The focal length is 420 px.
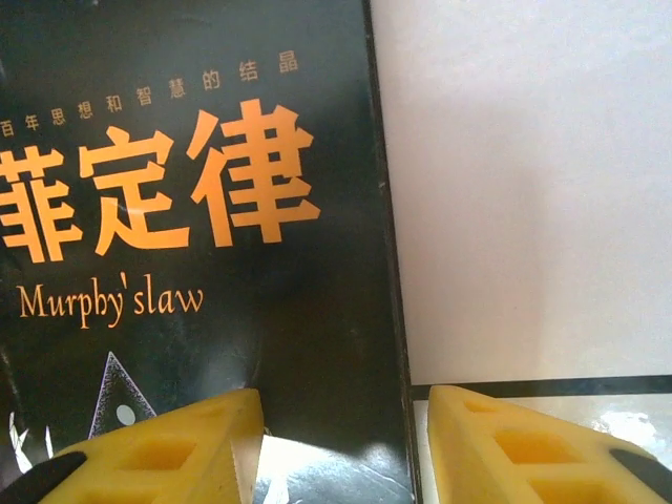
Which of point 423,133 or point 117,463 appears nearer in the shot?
point 117,463

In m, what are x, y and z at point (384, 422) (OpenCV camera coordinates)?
(0.010, 0.035, 0.088)

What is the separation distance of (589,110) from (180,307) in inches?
3.65

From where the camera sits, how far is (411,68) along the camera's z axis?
8.4cm

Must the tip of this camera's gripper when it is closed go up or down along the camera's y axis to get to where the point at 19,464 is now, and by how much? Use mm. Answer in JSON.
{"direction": "down", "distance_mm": 30}

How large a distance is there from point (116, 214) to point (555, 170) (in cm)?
9.4

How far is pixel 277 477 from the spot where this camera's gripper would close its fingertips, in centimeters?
2.4

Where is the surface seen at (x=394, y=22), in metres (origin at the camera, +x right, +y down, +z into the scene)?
(0.012, -0.047, 0.083)

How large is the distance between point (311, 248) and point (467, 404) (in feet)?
0.14

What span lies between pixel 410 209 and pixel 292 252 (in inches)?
1.07

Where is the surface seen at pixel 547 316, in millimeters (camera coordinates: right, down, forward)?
(44, 13, 86)

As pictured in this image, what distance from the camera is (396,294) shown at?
0.270ft

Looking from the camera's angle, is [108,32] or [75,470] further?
[108,32]

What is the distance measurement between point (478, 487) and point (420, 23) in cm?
8.4

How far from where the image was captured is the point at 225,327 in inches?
3.60

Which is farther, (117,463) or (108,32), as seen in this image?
(108,32)

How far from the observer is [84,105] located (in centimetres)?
8.9

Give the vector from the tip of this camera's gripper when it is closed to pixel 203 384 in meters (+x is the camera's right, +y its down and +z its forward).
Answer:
(-0.033, -0.005, 0.003)

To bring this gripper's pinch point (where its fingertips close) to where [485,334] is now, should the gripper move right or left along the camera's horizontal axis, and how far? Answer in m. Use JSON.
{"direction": "right", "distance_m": 0.031}

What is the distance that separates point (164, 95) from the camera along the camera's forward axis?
0.08m

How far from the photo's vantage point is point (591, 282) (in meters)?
0.08

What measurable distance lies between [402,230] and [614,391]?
55 millimetres

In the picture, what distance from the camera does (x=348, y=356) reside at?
8.6 centimetres

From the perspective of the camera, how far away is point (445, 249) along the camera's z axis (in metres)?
0.09

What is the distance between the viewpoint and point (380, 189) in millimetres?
78
